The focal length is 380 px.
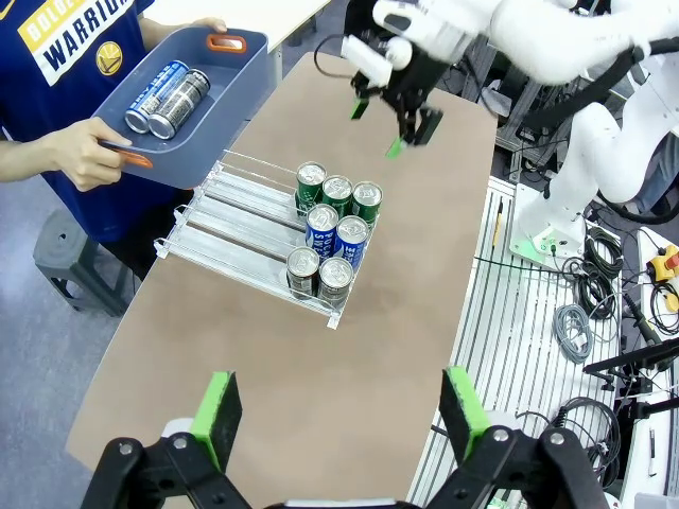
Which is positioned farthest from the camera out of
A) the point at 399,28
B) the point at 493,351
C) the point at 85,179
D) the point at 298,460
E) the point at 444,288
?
the point at 493,351

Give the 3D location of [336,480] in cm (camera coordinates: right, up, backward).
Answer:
(-0.8, -37.0, -55.9)

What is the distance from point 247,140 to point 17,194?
6.387 ft

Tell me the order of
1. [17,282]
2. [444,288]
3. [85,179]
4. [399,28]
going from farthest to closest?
[17,282] > [444,288] > [85,179] > [399,28]

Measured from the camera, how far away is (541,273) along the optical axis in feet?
3.05

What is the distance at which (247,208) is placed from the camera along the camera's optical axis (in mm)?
762

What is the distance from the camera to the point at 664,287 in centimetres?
89.3

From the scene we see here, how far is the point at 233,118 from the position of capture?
1.752 ft

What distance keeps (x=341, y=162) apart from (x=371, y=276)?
280 mm

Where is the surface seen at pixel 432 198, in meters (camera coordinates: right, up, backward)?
(0.201, 0.131, -0.826)

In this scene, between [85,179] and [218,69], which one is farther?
[218,69]

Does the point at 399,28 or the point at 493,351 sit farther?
the point at 493,351

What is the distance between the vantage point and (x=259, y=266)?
2.324ft

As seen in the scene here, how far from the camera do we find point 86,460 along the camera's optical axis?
50.9 cm

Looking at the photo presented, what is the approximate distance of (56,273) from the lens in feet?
3.82

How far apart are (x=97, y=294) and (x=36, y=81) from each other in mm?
1141

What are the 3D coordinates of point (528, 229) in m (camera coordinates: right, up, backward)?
(0.505, 0.076, -0.947)

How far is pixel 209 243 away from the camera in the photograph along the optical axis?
719 millimetres

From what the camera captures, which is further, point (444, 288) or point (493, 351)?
point (493, 351)

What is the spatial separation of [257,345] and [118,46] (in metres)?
0.59

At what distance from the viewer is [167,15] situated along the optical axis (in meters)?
1.12

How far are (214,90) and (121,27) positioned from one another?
0.22 meters

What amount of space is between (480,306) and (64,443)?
1701mm
